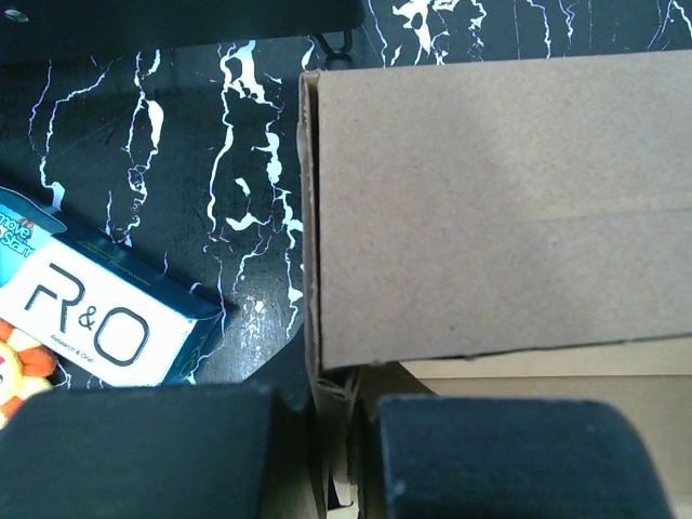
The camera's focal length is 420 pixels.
<question>Taking depth into account, what's the distance between the surface at 105,145 and the surface at 228,469?</question>
<answer>approx. 25.9 cm</answer>
<question>The surface at 123,319 is less than 8.2 cm from camera, true?</question>
<answer>no</answer>
<question>Is it the surface at 446,214 or the surface at 105,145 that's farther from the camera?</question>
<answer>the surface at 105,145</answer>
